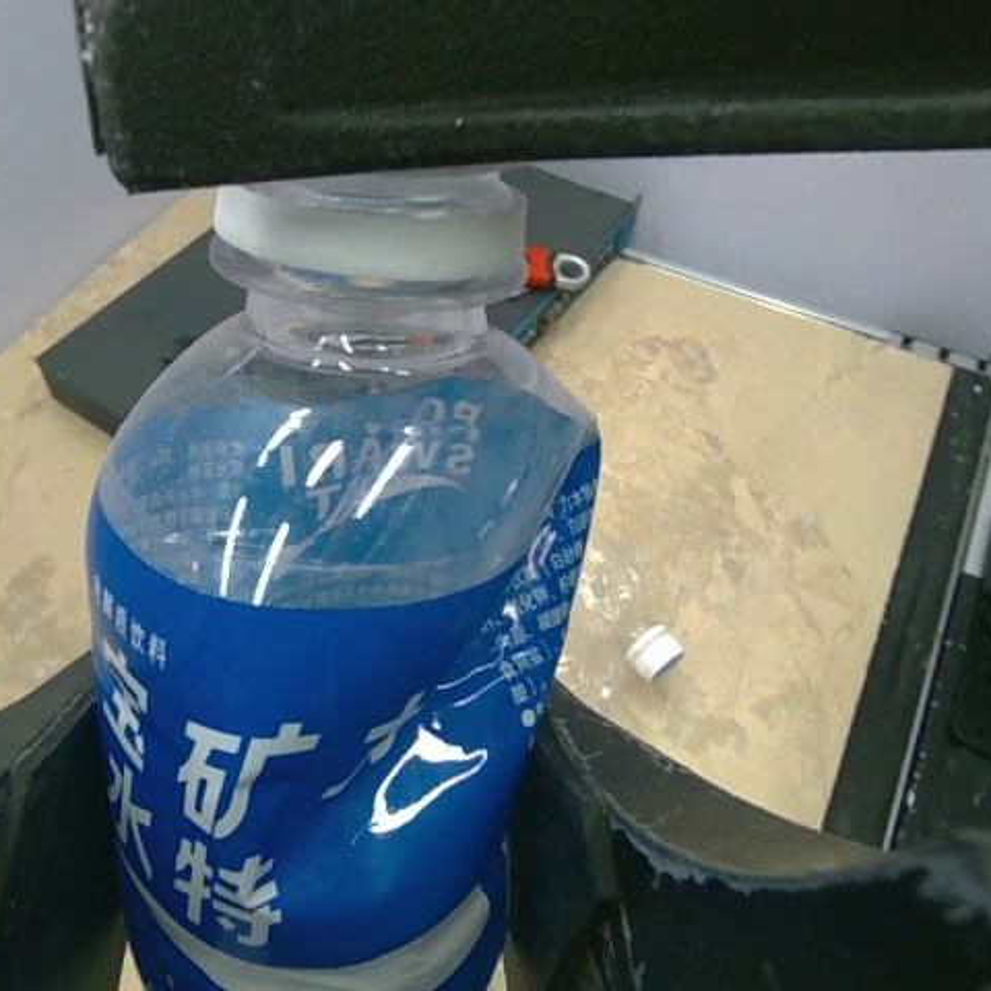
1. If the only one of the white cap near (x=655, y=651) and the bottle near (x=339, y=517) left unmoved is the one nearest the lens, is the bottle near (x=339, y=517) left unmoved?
Yes.
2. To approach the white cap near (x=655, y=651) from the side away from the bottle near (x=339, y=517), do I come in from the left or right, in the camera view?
Right.
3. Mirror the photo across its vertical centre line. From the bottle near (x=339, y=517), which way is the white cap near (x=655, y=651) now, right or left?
Left.
